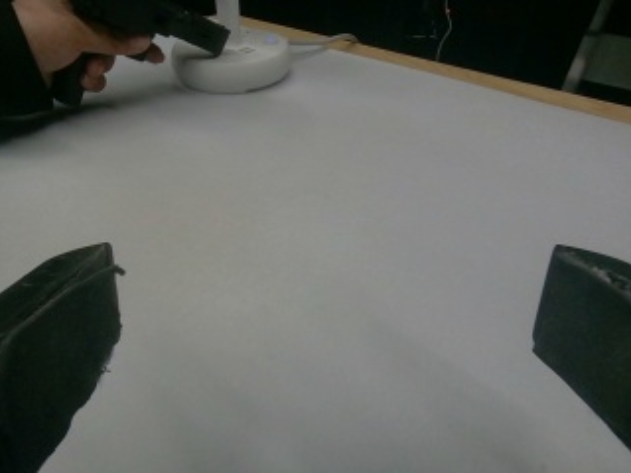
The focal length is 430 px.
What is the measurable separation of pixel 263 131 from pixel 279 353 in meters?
0.206

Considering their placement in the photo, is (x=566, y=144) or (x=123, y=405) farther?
(x=566, y=144)

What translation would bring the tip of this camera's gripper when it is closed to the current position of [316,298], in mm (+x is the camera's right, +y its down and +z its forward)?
(0, 24, 95)

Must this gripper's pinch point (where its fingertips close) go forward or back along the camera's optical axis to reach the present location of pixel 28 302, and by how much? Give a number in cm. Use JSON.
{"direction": "back", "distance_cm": 5.0}

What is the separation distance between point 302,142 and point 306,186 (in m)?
0.059

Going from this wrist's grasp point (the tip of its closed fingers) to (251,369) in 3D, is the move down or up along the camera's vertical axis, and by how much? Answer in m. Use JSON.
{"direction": "down", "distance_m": 0.049}

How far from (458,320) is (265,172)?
0.158 m

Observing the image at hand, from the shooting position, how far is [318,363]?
0.180 meters

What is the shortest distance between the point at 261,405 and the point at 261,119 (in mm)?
251

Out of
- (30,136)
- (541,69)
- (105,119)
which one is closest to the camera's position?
(30,136)

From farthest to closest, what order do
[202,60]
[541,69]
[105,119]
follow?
[541,69]
[202,60]
[105,119]

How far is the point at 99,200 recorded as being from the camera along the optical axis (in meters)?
0.261

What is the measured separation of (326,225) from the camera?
0.251 meters

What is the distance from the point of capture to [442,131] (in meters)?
0.349

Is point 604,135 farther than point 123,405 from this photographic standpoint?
Yes

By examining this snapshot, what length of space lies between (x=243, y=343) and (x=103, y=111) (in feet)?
0.908

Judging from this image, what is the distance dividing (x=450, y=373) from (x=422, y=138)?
20.5cm

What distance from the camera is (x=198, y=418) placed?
158mm

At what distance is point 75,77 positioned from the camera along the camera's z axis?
1.069ft

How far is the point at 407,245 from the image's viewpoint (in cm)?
24.1

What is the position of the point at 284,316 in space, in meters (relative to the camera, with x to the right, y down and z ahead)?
(-0.015, 0.037, 0.198)

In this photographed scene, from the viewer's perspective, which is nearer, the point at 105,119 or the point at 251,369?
the point at 251,369

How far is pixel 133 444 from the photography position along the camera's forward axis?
0.490 feet

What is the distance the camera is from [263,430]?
157mm

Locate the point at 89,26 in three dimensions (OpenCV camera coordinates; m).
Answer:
(-0.168, -0.156, 0.304)

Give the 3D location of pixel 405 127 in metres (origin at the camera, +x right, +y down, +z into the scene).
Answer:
(0.071, -0.088, 0.351)

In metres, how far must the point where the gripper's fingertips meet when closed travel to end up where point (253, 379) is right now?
0.083
